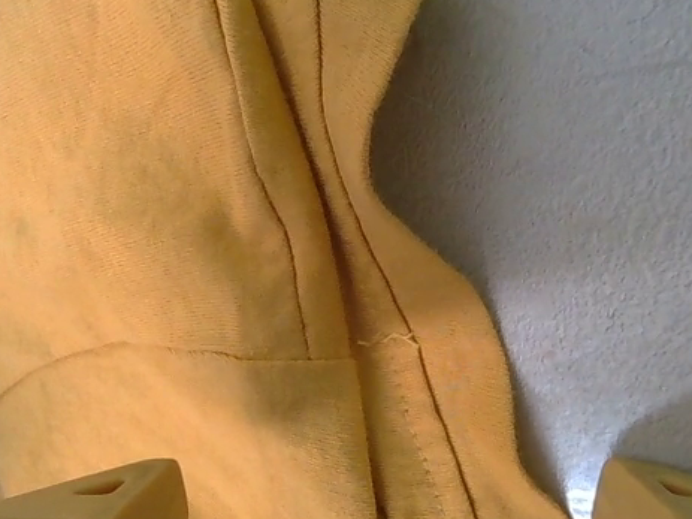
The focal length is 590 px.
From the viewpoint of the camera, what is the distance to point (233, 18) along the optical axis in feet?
0.28

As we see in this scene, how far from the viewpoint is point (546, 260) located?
0.282ft

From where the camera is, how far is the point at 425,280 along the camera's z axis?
94 mm

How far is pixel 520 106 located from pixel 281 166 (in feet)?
0.12

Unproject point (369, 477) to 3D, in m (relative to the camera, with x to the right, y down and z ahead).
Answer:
(0.004, 0.040, 0.107)

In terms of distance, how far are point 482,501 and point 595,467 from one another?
0.071 ft

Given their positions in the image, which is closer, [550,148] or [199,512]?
[550,148]

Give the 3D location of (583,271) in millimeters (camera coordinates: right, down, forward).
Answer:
(34, 2, 83)

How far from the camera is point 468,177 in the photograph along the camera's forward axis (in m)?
0.09

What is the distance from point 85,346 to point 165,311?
3.6cm

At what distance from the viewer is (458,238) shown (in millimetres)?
95

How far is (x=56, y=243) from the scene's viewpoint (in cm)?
11.9

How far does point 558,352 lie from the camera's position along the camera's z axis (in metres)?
0.09

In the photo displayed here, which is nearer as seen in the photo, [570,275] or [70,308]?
[570,275]

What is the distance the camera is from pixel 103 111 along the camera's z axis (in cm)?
10.6

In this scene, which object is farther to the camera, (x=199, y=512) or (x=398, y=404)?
(x=199, y=512)

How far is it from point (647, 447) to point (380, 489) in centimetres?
4.8

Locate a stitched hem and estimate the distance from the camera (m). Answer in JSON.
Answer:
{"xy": [420, 413], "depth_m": 0.103}
